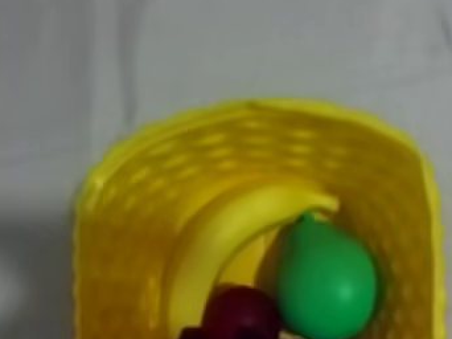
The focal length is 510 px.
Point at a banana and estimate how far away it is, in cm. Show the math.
Location: (262, 201)
Opposite edges: (167, 293), (302, 181)
Apparent size = √((302 − 167)² + (293 − 181)²) = 175 px
True size ≈ 11.0 cm
Distance from the camera = focal length × true size / apparent size = 510 × 11.0 / 175 = 32.1 cm
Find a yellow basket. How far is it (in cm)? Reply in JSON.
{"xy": [305, 139], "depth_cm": 27.9}
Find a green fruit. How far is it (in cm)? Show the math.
Location: (327, 278)
Opposite edges: (300, 333), (348, 236)
Apparent size = √((348 − 300)² + (333 − 236)²) = 108 px
True size ≈ 6.4 cm
Distance from the camera = focal length × true size / apparent size = 510 × 6.4 / 108 = 30.2 cm
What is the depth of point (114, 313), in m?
0.282
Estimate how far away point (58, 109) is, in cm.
38.1
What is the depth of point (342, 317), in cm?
27.9
